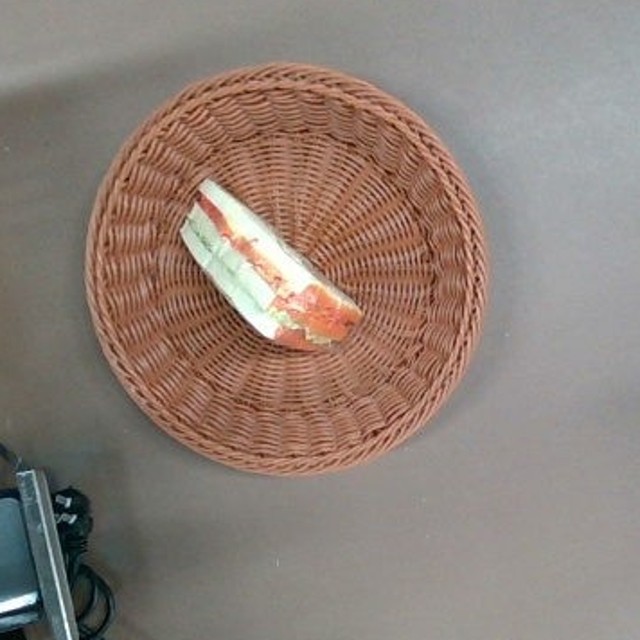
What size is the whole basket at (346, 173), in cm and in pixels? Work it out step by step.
Actual span ≈ 29.2 cm
Opposite edges: (286, 65), (286, 473)
Span in the image = 473 - 65 = 408 px
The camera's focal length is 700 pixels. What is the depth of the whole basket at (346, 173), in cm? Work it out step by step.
Distance = focal length * actual span / span in the image = 700 * 29.2 / 408 = 50.1 cm
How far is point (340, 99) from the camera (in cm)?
47.8
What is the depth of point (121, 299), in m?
0.526
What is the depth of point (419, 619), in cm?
63.3
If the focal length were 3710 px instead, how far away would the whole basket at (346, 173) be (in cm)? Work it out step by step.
Distance = focal length * actual span / span in the image = 3710 * 29.2 / 408 = 265.5 cm
